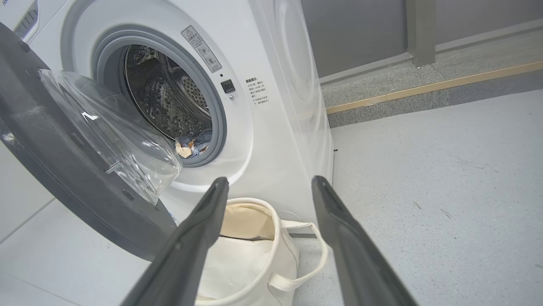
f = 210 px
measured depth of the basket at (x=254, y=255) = 55.2 cm
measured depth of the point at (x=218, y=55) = 37.3 cm
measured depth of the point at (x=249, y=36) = 32.5 cm
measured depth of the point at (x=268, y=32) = 35.4 cm
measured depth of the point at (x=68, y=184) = 19.8 cm
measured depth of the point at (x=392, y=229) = 56.1 cm
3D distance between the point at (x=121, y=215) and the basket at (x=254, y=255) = 38.9 cm
